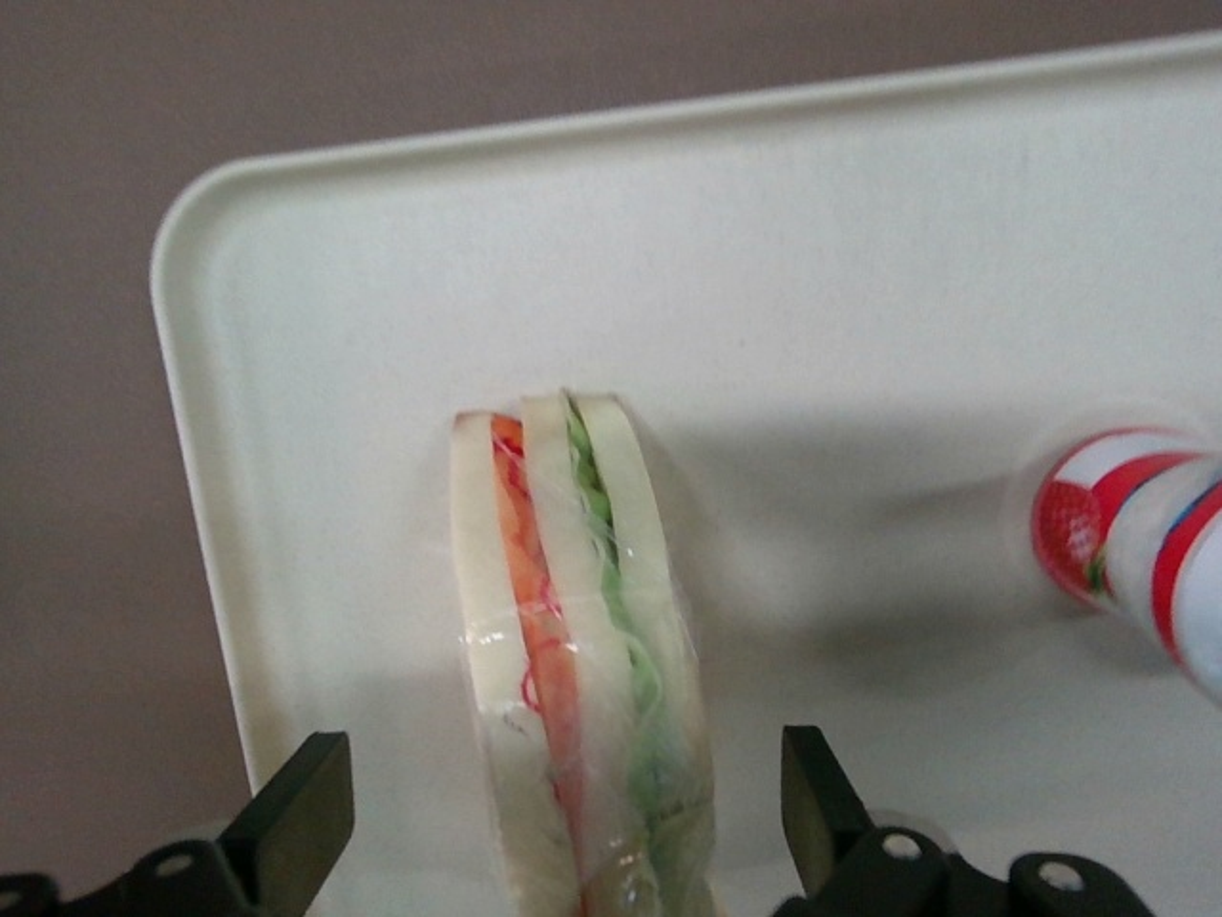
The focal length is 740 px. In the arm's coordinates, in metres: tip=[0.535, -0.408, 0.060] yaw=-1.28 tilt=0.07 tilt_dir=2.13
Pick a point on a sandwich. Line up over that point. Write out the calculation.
Sandwich: pixel (583, 652)
Where the gripper would land: (562, 706)
Gap right in the image ≈ 0.008 m
Gap up in the image ≈ 0.022 m
Image right, in the arm's axes = (cos(yaw), sin(yaw)) = (cos(-1.28), sin(-1.28)) = (0.287, -0.958)
Image up, in the arm's axes = (-sin(yaw), cos(yaw)) = (0.958, 0.287)
Move = gap right × image right + gap up × image up = 0.008 × (0.287, -0.958) + 0.022 × (0.958, 0.287) = (0.023, -0.001) m
New position = tip + move = (0.535, -0.408) + (0.023, -0.001) = (0.558, -0.409) m
Length of the move = √(0.023² + (-0.001)²) = 0.023 m
Lined up already (within 0.02 m)? 0.023 ≥ 0.02, so no
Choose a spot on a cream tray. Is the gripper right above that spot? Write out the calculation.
Cream tray: pixel (860, 287)
Where the gripper would land: (562, 706)
Gap right in the image ≈ 0.075 m
Gap up in the image ≈ 0.092 m
Image right, in the arm's axes = (cos(yaw), sin(yaw)) = (cos(-1.28), sin(-1.28)) = (0.287, -0.958)
Image up, in the arm's axes = (-sin(yaw), cos(yaw)) = (0.958, 0.287)
Move = gap right × image right + gap up × image up = 0.075 × (0.287, -0.958) + 0.092 × (0.958, 0.287) = (0.110, -0.045) m
New position = tip + move = (0.535, -0.408) + (0.110, -0.045) = (0.645, -0.453) m
Length of the move = √(0.110² + (-0.045)²) = 0.119 m
Lined up (within 0.02 m)? 0.119 ≥ 0.02, so no
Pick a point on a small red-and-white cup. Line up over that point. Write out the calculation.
Small red-and-white cup: pixel (1127, 537)
Where the gripper would land: (562, 706)
Gap right in the image ≈ 0.125 m
Gap up in the image ≈ 0.036 m
Image right, in the arm's axes = (cos(yaw), sin(yaw)) = (cos(-1.28), sin(-1.28)) = (0.287, -0.958)
Image up, in the arm's axes = (-sin(yaw), cos(yaw)) = (0.958, 0.287)
Move = gap right × image right + gap up × image up = 0.125 × (0.287, -0.958) + 0.036 × (0.958, 0.287) = (0.070, -0.109) m
New position = tip + move = (0.535, -0.408) + (0.070, -0.109) = (0.605, -0.517) m
Length of the move = √(0.070² + (-0.109)²) = 0.130 m
Lined up already (within 0.02 m)? 0.130 ≥ 0.02, so no
